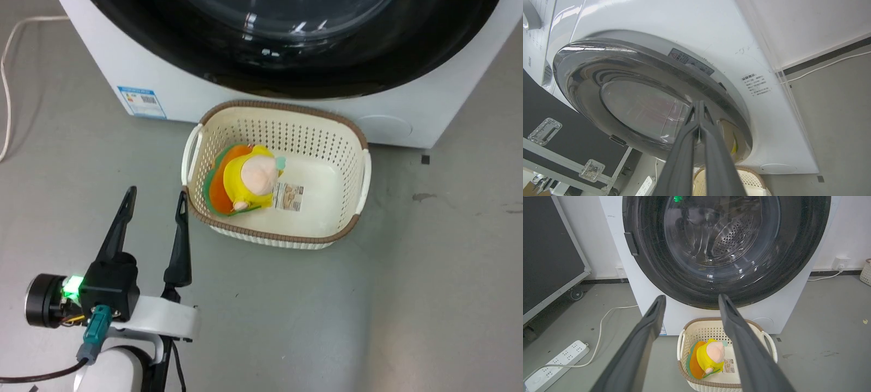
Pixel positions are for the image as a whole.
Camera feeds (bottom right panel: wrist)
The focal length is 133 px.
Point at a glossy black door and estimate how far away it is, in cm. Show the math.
Pixel: (651, 264)
Endpoints: (630, 253), (815, 253)
Size in the image = 815 - 630 = 185 px
True size ≈ 48.6 cm
Depth = focal length · true size / size in the image = 133 · 48.6 / 185 = 34.9 cm
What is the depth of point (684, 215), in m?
0.359
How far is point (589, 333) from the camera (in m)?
0.722
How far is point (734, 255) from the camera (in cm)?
42.4
